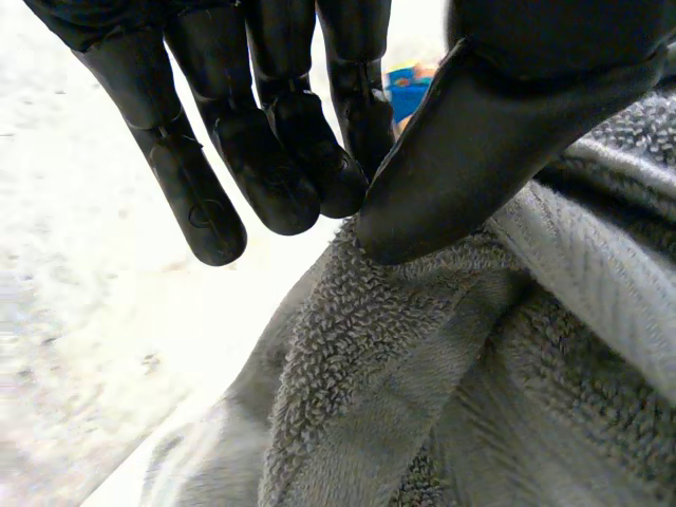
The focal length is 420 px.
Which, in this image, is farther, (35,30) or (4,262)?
(35,30)

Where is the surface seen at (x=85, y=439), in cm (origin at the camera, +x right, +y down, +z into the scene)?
(-29.1, 21.0, 47.1)

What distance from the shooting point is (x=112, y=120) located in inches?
24.23

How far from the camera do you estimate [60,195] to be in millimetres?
531

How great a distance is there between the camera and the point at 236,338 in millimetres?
654

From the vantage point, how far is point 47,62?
22.49 inches

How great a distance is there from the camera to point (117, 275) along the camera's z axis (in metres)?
0.553

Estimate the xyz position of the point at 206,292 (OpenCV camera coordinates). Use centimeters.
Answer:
(-20.5, 5.4, 64.2)

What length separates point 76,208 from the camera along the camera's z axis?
541 mm

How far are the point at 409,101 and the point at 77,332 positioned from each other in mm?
1032

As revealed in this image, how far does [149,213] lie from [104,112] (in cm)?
16.5

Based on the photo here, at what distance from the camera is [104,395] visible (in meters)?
0.498

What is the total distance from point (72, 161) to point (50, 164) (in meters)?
0.028

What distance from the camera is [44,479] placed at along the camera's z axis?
436 millimetres

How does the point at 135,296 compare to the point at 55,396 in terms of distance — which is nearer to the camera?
the point at 55,396

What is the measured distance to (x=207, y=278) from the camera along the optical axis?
0.651 m

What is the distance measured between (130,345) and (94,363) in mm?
47

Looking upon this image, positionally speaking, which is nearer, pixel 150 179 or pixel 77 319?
pixel 77 319

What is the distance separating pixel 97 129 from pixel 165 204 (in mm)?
138

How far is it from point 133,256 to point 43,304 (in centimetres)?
12.5

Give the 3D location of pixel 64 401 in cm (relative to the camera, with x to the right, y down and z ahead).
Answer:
(-31.3, 16.6, 46.8)
